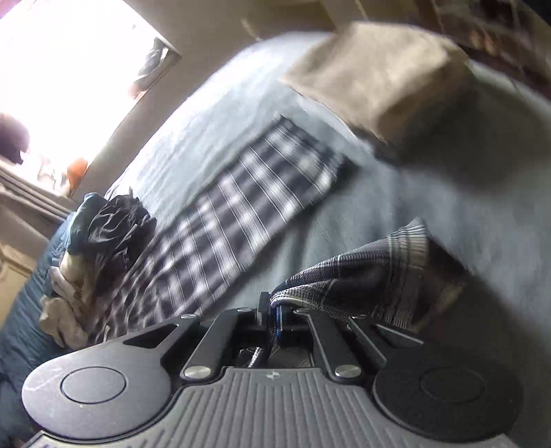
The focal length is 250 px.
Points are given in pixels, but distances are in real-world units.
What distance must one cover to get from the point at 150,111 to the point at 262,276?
171.8 cm

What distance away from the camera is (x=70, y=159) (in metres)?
1.568

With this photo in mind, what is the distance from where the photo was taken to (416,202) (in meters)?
0.260

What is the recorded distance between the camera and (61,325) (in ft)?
2.084

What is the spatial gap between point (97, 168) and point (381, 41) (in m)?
2.008

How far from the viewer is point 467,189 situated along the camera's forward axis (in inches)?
9.01

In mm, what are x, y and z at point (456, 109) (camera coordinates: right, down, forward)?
(265, -185, 270)

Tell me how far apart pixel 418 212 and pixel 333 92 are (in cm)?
19.6

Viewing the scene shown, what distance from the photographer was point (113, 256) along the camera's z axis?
588mm

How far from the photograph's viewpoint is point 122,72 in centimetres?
157.7

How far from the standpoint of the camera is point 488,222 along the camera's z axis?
0.202 m

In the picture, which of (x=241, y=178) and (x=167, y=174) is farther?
(x=167, y=174)

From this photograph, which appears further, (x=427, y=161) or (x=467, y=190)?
(x=427, y=161)

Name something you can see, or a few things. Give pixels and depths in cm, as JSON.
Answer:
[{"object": "grey-blue bed", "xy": [207, 121], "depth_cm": 70.2}, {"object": "black-and-white plaid garment", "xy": [241, 203], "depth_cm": 42.6}]

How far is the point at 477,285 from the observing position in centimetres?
18.7

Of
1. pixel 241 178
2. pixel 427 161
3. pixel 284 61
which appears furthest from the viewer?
pixel 284 61

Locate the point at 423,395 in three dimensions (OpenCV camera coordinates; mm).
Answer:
(34, 36, 43)

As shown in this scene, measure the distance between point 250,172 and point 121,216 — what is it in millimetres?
454
